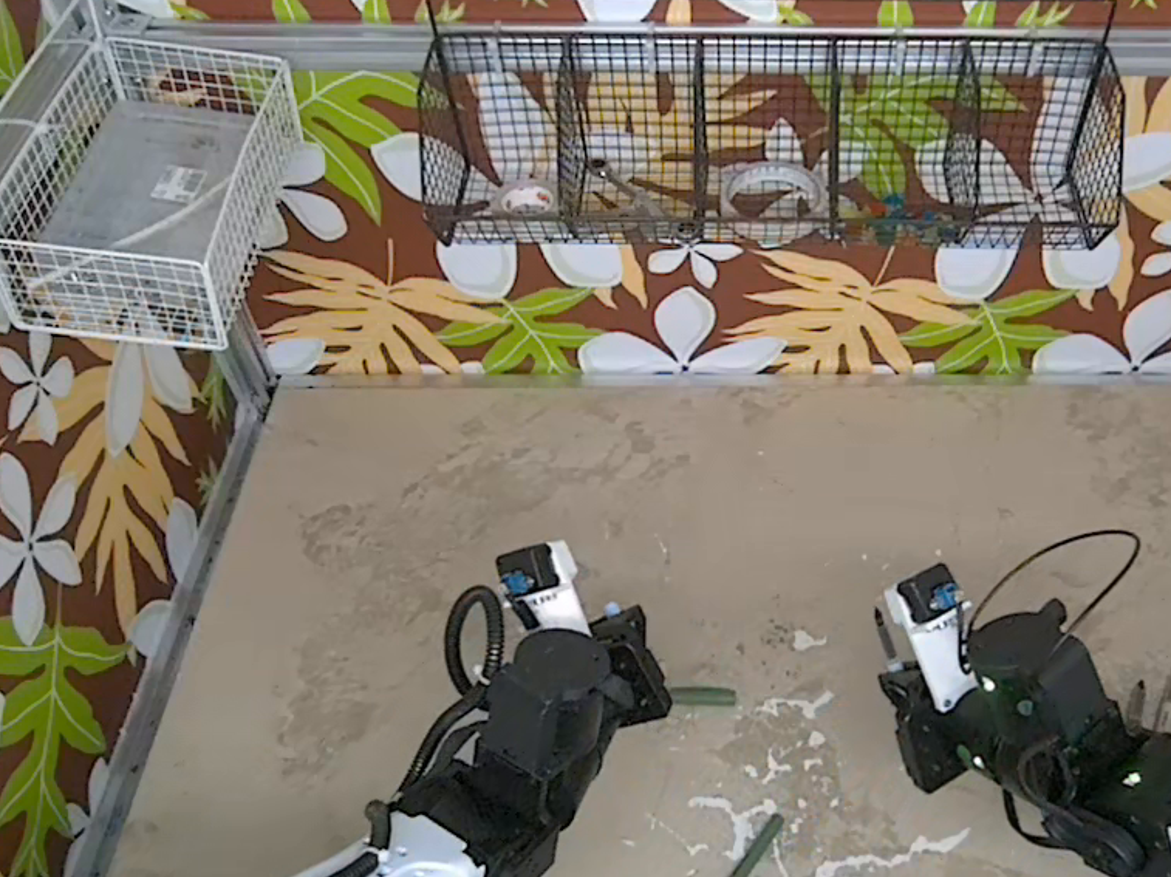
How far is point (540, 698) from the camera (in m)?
0.636
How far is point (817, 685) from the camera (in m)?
0.999
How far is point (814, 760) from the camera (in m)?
0.951
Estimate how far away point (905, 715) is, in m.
0.748
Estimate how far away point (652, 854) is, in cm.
91.4
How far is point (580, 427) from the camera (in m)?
1.189
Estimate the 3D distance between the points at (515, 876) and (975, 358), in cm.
81.0
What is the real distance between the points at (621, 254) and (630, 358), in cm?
13.6
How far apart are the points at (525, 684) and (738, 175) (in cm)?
53.9
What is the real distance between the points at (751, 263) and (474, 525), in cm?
38.0
